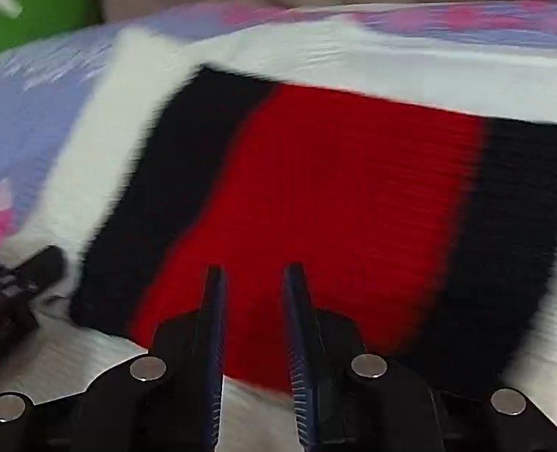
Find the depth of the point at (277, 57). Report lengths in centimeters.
about 27 cm
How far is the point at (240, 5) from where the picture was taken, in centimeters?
about 39 cm
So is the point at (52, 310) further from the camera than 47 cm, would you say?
no
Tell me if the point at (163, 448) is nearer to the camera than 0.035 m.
no
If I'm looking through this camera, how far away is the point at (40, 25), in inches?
about 17 in
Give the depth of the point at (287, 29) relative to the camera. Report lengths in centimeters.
about 28 cm
